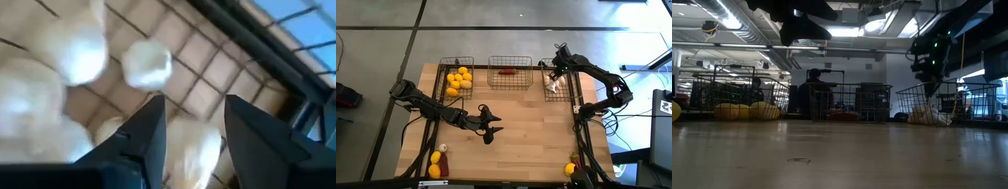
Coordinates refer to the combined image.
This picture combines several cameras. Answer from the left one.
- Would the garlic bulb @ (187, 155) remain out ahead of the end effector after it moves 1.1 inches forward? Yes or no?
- Yes.
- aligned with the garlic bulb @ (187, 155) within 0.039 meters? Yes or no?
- No.
